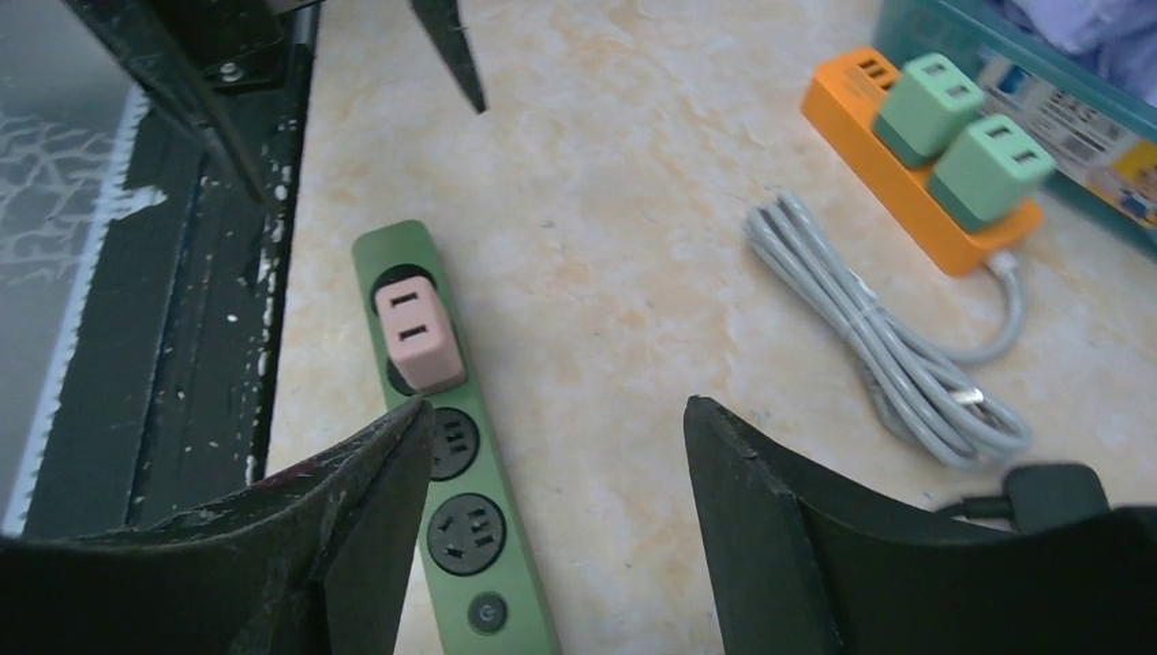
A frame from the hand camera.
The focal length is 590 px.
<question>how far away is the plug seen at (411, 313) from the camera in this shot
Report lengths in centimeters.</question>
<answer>26.4 cm</answer>
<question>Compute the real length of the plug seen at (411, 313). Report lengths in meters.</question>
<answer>0.055 m</answer>
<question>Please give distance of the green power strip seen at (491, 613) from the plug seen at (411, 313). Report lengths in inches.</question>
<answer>5.3 in</answer>
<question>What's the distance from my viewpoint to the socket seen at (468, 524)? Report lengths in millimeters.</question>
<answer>268 mm</answer>
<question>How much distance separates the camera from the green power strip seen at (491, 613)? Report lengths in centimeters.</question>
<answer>25.3 cm</answer>
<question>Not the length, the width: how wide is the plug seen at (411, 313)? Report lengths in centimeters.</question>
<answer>2.9 cm</answer>
